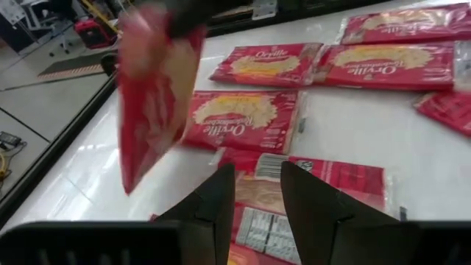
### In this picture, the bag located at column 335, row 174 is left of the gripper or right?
right

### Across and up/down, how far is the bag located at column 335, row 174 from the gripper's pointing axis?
right by 7.8 cm, down by 5.1 cm

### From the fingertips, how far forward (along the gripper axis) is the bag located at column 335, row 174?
about 9.3 cm

